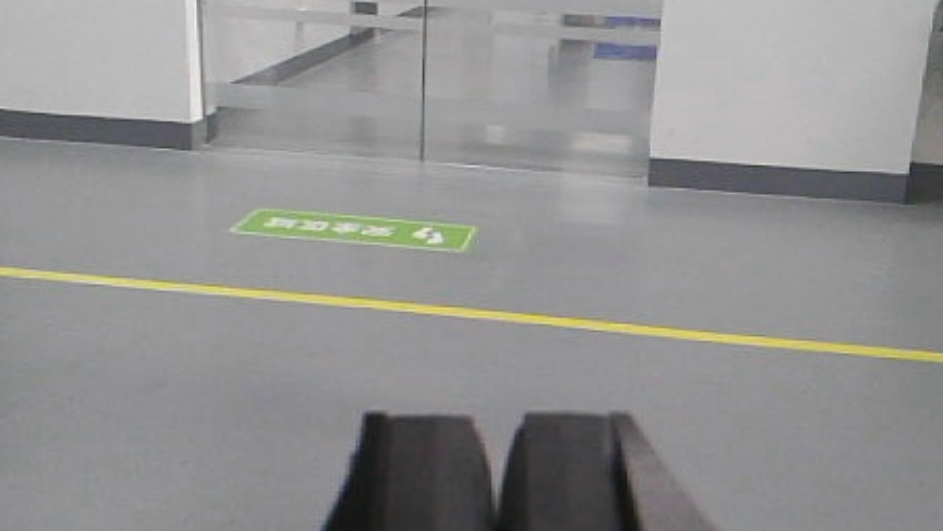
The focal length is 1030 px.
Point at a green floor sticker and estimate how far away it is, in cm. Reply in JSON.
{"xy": [281, 222], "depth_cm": 333.6}
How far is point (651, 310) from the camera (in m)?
2.738
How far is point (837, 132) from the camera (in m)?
3.828
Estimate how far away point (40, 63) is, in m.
4.206
